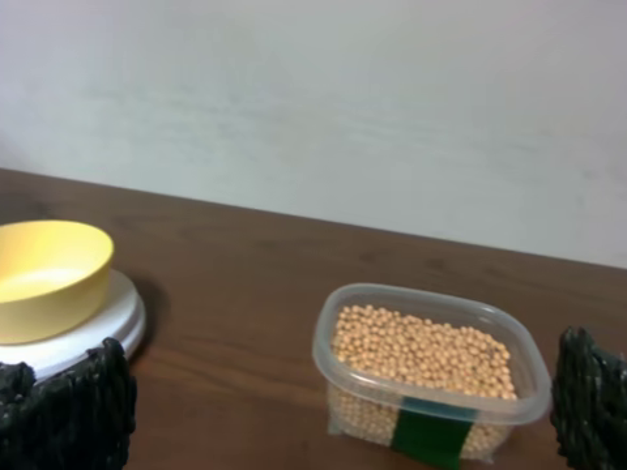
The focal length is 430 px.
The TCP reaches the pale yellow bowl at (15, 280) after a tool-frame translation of 26.7 centimetres to the left, 10.9 centimetres down and 22.7 centimetres forward.
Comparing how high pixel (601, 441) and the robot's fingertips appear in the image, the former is lower.
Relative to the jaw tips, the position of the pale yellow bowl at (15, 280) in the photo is higher.
